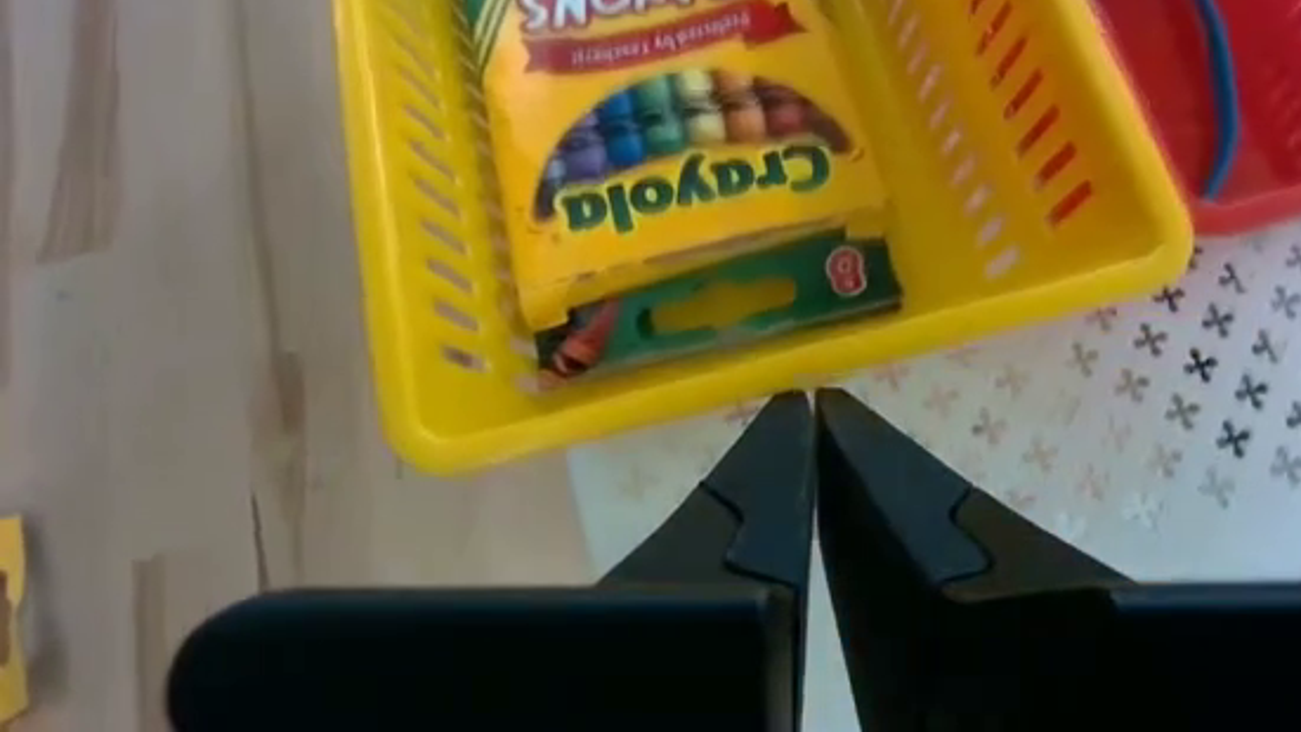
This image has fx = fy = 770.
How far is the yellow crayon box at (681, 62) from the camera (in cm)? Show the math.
Actual size: about 6.9 cm
Edges: (490, 114), (829, 22)
Apparent size = sqrt((829 - 490)^2 + (114 - 22)^2) = 351 px
Distance from the camera = focal length * actual size / apparent size = 770 * 6.9 / 351 = 15.1 cm
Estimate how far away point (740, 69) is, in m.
0.15
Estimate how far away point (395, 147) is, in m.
0.11
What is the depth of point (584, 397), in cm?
13.7
